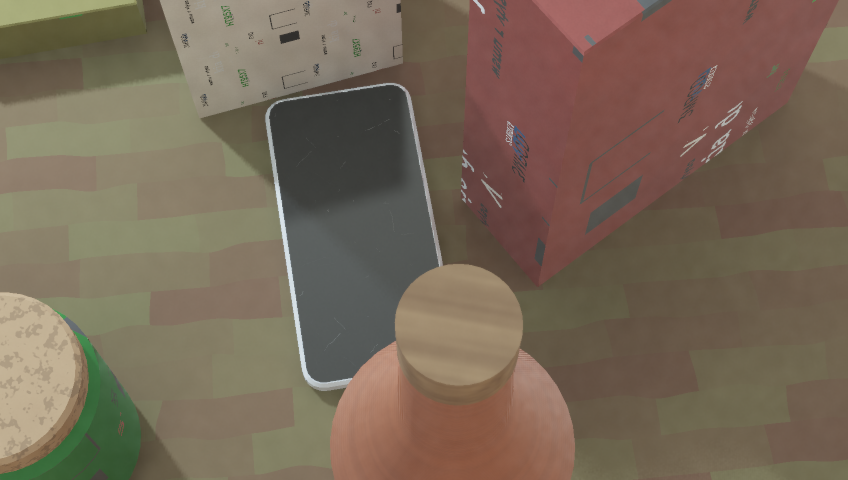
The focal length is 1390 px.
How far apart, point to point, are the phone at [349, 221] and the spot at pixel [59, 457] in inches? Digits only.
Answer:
7.3
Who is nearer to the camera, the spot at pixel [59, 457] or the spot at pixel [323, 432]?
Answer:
spot at pixel [59, 457]
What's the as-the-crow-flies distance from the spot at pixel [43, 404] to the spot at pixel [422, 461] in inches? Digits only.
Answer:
7.7
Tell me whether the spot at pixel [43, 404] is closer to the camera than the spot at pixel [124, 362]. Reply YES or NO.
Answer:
YES
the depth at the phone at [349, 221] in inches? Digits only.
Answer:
25.7
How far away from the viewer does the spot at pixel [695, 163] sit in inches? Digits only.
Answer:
26.0
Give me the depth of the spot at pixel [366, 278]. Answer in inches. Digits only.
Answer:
25.3
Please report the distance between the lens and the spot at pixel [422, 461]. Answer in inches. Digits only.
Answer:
15.1
